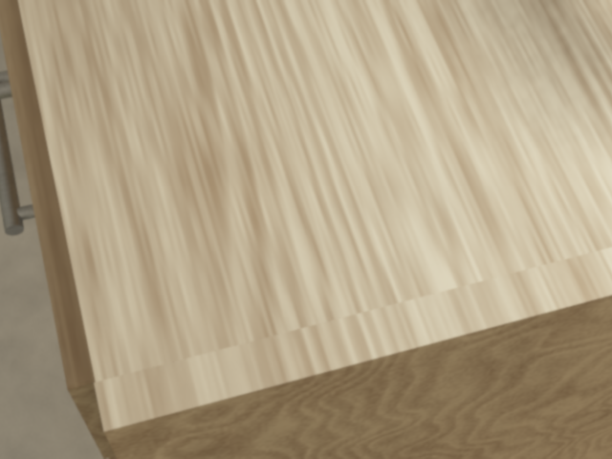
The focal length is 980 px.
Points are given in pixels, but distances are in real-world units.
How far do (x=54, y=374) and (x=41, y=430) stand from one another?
0.133 feet

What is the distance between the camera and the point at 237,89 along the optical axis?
393 mm

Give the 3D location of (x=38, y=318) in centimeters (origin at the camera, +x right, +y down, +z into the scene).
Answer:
(-19.1, 6.4, 69.6)

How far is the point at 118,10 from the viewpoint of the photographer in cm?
41.2

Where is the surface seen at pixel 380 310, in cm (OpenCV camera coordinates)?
(2.6, 2.9, 34.6)

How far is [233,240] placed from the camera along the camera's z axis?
1.178ft

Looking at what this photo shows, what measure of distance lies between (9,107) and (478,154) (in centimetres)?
51.3

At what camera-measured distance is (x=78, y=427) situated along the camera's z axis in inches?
25.89

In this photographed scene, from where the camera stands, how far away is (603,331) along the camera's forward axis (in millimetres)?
387

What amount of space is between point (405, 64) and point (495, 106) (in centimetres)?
4.1

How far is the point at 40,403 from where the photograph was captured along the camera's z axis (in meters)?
0.665

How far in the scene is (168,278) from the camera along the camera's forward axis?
0.351 meters

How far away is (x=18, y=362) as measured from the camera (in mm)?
679

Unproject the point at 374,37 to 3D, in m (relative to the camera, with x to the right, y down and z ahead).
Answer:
(0.028, -0.080, 0.408)

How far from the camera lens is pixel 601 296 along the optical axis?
1.153ft
